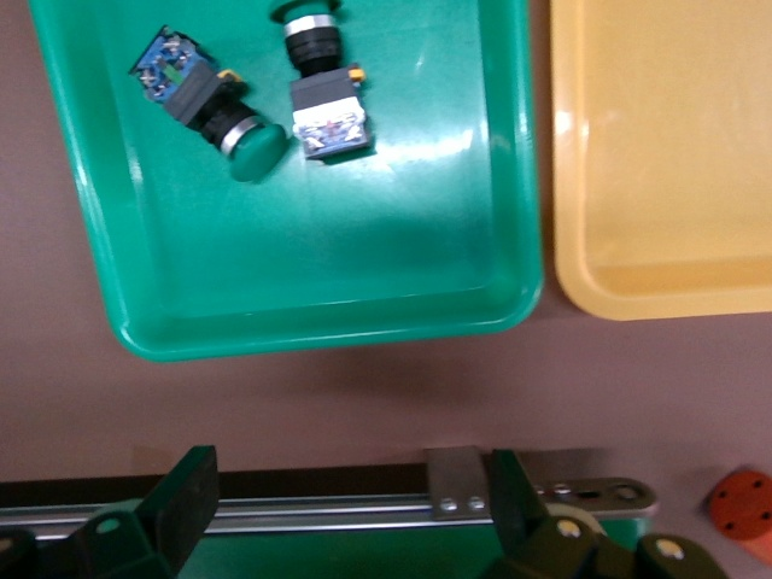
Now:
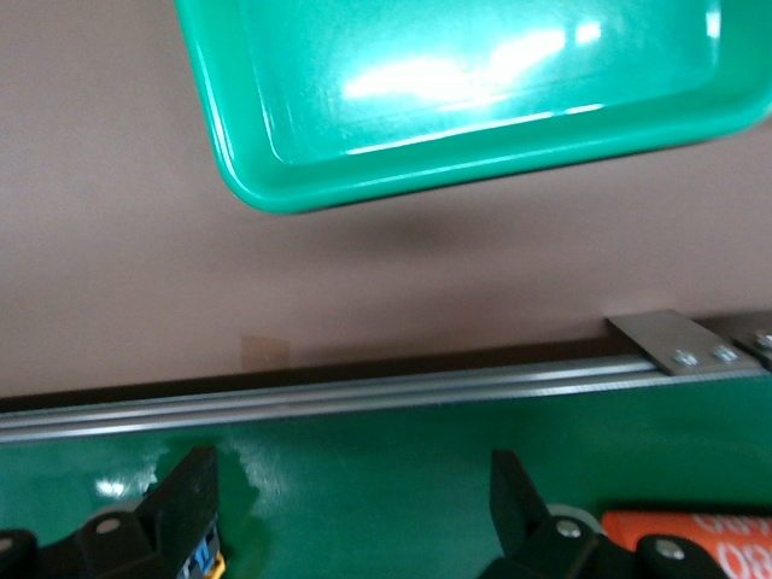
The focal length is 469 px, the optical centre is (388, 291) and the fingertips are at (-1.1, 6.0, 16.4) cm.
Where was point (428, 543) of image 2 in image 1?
out of view
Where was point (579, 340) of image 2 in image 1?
[406, 465]
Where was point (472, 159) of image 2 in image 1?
[303, 336]
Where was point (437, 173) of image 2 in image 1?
[277, 343]
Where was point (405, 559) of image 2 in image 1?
out of view
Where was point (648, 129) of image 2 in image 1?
[433, 326]
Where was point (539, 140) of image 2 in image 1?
[357, 324]
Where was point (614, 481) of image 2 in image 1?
out of view
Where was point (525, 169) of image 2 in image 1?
[345, 345]
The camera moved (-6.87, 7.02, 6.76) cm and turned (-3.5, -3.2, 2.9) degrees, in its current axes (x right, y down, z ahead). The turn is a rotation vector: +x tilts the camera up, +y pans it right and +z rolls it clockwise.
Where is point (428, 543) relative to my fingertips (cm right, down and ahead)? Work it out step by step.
Same point in image 1: out of view, so can't triangulate
Depth ~ 21.2 cm
Right of the camera = (x - centre x) * depth / focal length = (428 - 388) * 21.2 / 469 = 1.8 cm
Down from the camera = (y - centre y) * depth / focal length = (543 - 291) * 21.2 / 469 = 11.4 cm
Offset = (right, down, depth) - fingertips = (1.8, 11.4, 21.2) - (-1.1, 6.0, 16.4) = (2.9, 5.4, 4.8) cm
Would the fingertips close on that exact spot? no
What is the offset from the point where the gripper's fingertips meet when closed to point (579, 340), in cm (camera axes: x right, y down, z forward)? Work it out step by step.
Same point in image 1: (406, 465)
Lens distortion: small
With the camera's turn undone = (406, 465) rotated by (3.5, 3.2, -2.9) degrees = (440, 432)
Shift in x = 440 - 579 = -139 px
Pixels from centre = 440 - 388 = 52 px
Depth = (focal length * move right - pixels from centre * move ahead) / shift = (469 * (-6.87) - 52 * 6.76) / (-139) = (-3222.03 - 351.52) / (-139) = -3573.55 / (-139) = 25.7 cm
Right of the camera = (x - centre x) * depth / focal length = (579 - 388) * 25.7 / 469 = 10.5 cm
Down from the camera = (y - centre y) * depth / focal length = (340 - 291) * 25.7 / 469 = 2.7 cm
Offset = (right, down, depth) - fingertips = (10.5, 2.7, 25.7) - (-1.1, 6.0, 16.4) = (11.6, -3.3, 9.3) cm
Would the fingertips close on that exact spot? no
